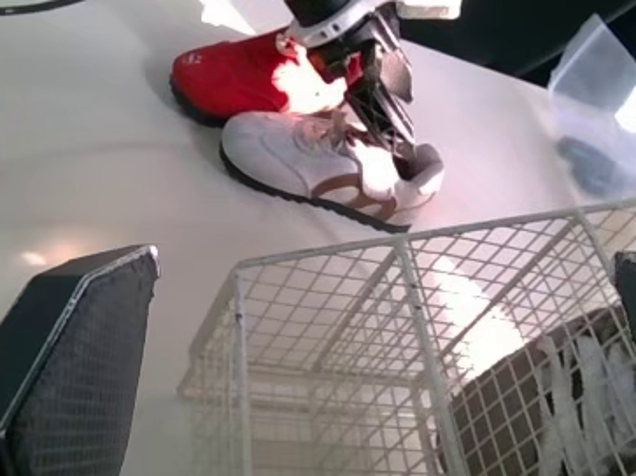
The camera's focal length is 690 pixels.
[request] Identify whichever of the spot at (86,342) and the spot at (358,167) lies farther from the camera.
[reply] spot at (358,167)
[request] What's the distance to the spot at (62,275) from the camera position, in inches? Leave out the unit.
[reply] 3.1
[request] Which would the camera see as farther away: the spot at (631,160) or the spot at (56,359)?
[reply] spot at (631,160)
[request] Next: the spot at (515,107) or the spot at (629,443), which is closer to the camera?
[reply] spot at (629,443)
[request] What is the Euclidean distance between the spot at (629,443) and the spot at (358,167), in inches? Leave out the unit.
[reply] 10.7
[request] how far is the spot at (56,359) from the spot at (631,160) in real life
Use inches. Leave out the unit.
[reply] 28.9
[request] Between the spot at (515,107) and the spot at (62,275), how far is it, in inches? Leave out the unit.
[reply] 28.7
